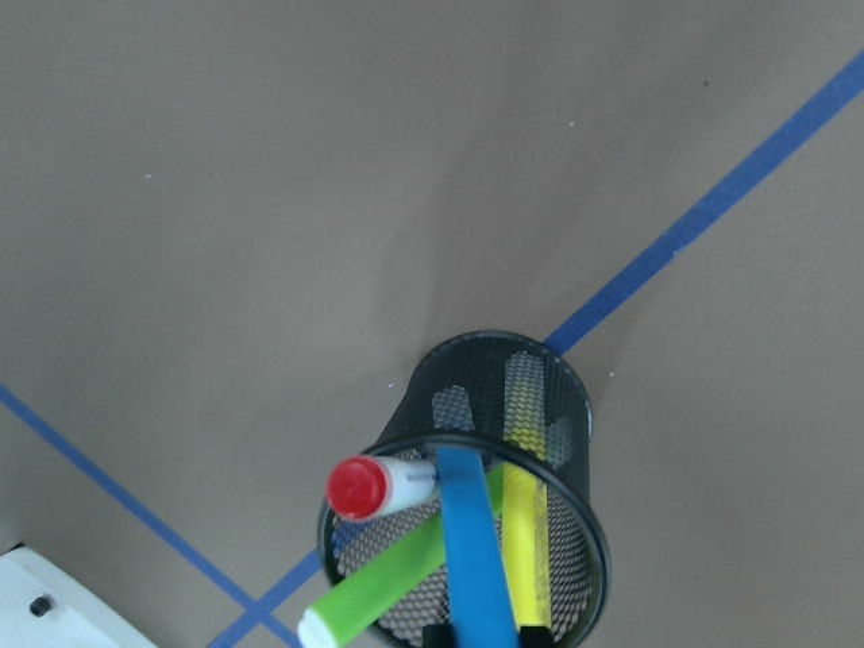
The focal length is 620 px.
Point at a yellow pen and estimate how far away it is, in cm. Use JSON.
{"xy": [524, 542], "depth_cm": 19.1}
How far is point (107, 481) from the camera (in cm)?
34.4
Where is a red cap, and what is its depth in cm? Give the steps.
Position in the image: (378, 483)
Opposite edges: (354, 518), (361, 455)
Size in the image = sqrt((361 - 354)^2 + (518 - 455)^2) = 63 px
Actual size ≈ 1.6 cm
Depth = focal length * actual size / size in the image = 620 * 1.6 / 63 = 15.7 cm
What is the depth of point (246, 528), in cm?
33.1
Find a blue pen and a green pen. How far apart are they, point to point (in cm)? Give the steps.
Blue pen: pixel (467, 542), depth ≈ 16.2 cm
Green pen: pixel (386, 573), depth ≈ 16.7 cm
Gap across the image ≈ 2.4 cm
Depth gap = 16.7 - 16.2 = 0.5 cm
Straight-line distance = sqrt(gap across the image^2 + depth gap^2) = sqrt(2.4^2 + 0.5^2) = 2.5 cm
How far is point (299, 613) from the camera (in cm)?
34.3
